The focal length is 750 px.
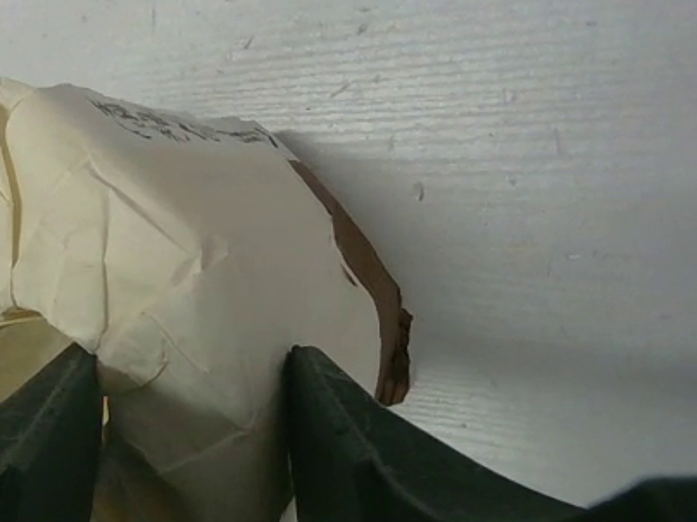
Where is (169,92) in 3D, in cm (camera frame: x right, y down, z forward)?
(-5.9, -5.6, 24.4)

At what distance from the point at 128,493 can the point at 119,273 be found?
0.039 metres

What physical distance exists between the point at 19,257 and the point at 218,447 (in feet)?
0.159

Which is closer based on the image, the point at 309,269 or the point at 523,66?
the point at 309,269

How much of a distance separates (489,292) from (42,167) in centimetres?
13.8

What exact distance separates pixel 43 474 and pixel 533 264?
0.534ft

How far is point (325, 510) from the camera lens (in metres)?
0.094

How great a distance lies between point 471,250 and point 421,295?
0.019 metres

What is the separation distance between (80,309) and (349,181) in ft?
0.399

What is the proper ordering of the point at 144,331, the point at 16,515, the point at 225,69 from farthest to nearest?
1. the point at 225,69
2. the point at 144,331
3. the point at 16,515

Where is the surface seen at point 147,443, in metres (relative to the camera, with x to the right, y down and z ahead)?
(-0.034, 0.031, 0.124)

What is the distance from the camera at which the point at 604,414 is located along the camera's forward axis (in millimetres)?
219

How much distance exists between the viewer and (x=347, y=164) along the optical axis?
0.231m

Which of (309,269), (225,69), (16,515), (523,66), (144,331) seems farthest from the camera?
(225,69)

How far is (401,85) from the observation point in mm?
224

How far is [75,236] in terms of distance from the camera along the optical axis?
0.404ft

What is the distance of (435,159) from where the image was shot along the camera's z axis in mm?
224

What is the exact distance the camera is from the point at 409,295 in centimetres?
23.0

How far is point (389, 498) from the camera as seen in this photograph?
75 mm

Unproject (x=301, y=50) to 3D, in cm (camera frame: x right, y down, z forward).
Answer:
(-1.5, -6.4, 23.1)

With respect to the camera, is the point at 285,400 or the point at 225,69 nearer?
the point at 285,400

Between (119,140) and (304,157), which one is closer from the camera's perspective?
(119,140)

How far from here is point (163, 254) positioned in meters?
0.121
